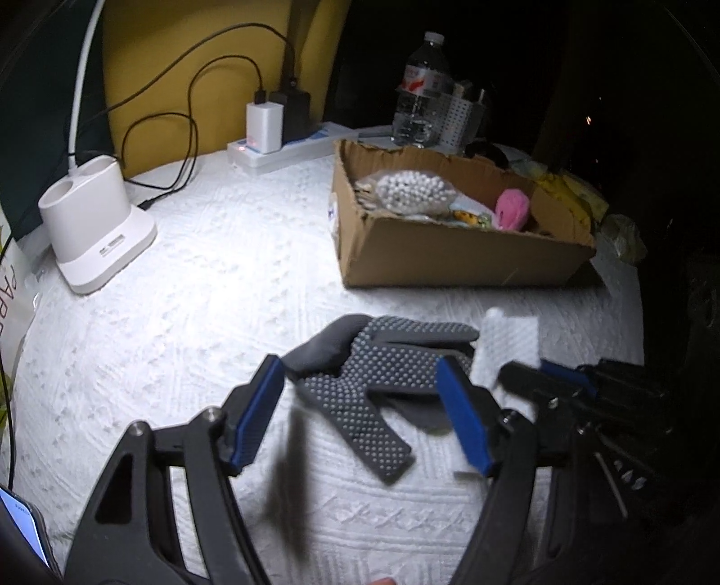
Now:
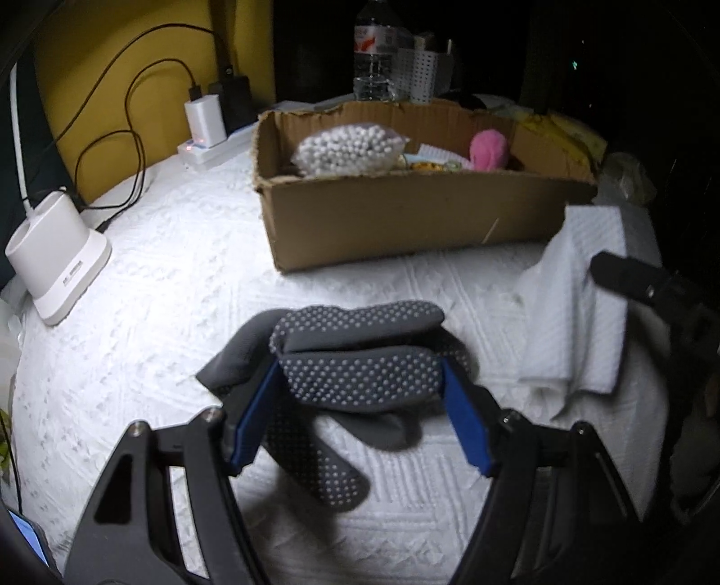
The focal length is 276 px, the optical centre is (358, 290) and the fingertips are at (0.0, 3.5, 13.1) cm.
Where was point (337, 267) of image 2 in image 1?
[390, 289]
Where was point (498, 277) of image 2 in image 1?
[511, 315]
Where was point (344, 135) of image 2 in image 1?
[413, 180]
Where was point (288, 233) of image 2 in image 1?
[369, 255]
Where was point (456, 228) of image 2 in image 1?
[487, 272]
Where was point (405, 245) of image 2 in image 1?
[447, 279]
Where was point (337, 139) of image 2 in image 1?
[408, 182]
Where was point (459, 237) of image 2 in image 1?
[486, 279]
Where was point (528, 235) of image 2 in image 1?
[534, 283]
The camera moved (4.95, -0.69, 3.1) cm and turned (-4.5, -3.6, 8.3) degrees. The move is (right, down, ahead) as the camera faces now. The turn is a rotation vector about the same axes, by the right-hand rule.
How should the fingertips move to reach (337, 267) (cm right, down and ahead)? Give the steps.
Match in image 1: (390, 289)
Lens distortion: small
With the camera's turn undone = (390, 289) rotated by (4.5, 3.6, -8.3) degrees = (406, 261)
Disparity in x = 406 - 337 = 69 px
Pixels from centre = 406 - 358 = 48 px
Depth = (focal length * move right - pixels from centre * move ahead) / disparity = (276 * 4.95 - 48 * 3.1) / 69 = (1366.2 - 148.8) / 69 = 1217.4 / 69 = 17.6 cm
Right of the camera = (x - centre x) * depth / focal length = (337 - 358) * 17.6 / 276 = -1.3 cm
Down from the camera = (y - centre y) * depth / focal length = (267 - 290) * 17.6 / 276 = -1.5 cm
Offset = (right, down, depth) - fingertips = (-1.3, -1.5, 17.6) - (0.0, 3.5, 13.1) = (-1.3, -5.0, 4.5) cm
Between the fingers? no
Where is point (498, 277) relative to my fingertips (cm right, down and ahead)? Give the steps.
Match in image 1: (511, 315)
Lens distortion: too large to triangulate
Depth by eye ≈ 17.3 cm
Right of the camera ≈ 9.7 cm
Down from the camera ≈ -0.9 cm
Offset = (right, down, depth) - fingertips = (9.7, -0.9, 17.3) - (0.0, 3.5, 13.1) = (9.7, -4.4, 4.2) cm
Between the fingers? no
